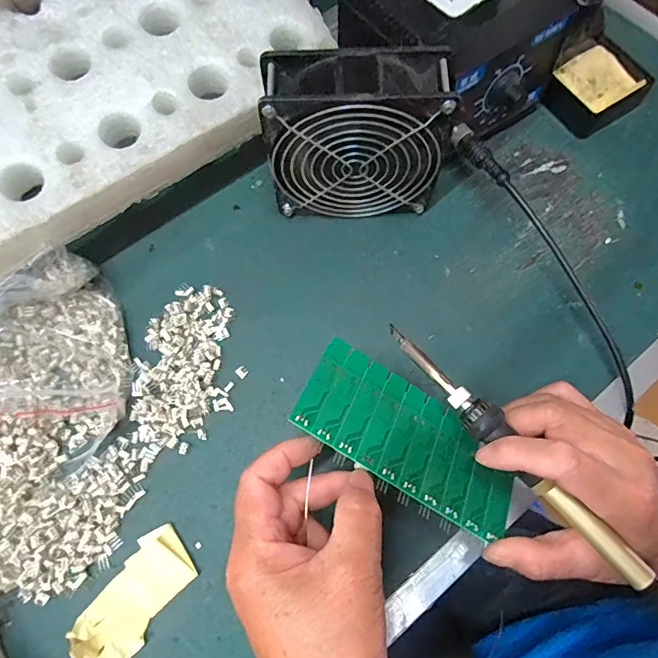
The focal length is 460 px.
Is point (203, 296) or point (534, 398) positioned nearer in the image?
point (534, 398)

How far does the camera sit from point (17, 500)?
0.976 feet

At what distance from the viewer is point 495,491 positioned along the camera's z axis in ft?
0.895

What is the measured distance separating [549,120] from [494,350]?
21.7 cm

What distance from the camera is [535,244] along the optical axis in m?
0.366

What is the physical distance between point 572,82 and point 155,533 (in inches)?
18.60

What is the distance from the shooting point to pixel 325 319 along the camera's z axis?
1.150 feet

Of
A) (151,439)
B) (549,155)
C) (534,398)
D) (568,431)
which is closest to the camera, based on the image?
(568,431)

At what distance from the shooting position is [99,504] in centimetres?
30.3

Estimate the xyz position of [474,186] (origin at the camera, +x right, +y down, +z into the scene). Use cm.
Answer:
(12.1, -11.9, 38.5)

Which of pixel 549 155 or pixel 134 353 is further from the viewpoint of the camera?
pixel 549 155

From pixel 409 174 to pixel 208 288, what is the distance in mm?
170

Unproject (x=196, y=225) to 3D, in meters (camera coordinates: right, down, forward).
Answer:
(-0.108, -0.084, 0.377)

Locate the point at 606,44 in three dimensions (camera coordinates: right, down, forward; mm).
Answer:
(240, -246, 399)

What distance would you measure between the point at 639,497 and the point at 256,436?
0.225m

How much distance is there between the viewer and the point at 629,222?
370 mm

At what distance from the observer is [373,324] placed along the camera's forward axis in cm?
35.0

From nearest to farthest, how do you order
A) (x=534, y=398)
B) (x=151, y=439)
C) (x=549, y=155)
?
1. (x=534, y=398)
2. (x=151, y=439)
3. (x=549, y=155)

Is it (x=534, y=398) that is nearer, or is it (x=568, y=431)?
(x=568, y=431)

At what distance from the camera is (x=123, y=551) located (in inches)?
11.81

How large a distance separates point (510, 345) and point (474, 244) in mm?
86

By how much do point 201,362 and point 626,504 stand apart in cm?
26.7

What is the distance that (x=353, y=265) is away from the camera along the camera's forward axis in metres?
0.364
